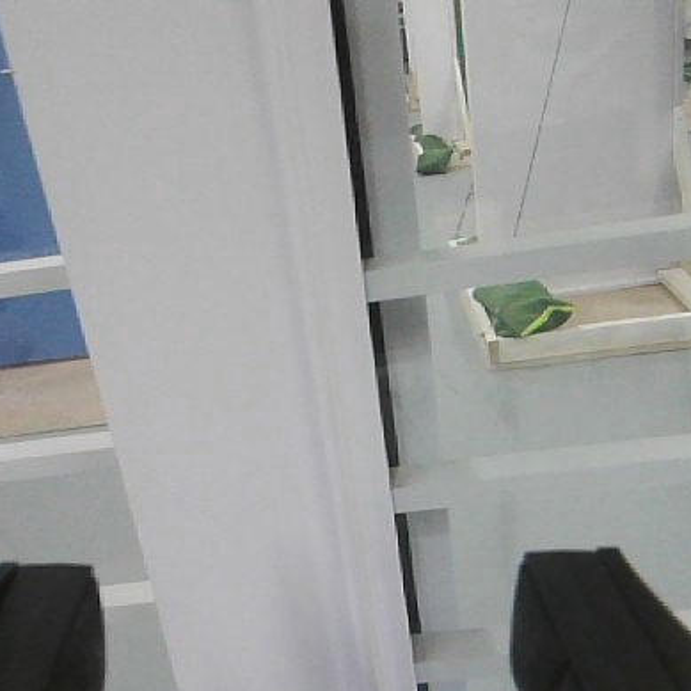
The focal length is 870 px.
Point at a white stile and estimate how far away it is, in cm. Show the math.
Location: (240, 446)
Opposite edges: (114, 439), (376, 405)
Size in pixels = √((376 - 114)² + (439 - 405)²) = 264 px
True size ≈ 7.9 cm
Distance = focal length × true size / size in pixels = 870 × 7.9 / 264 = 26.0 cm
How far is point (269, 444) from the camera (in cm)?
25.9
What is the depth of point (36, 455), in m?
0.305
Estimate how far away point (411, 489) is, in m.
0.285
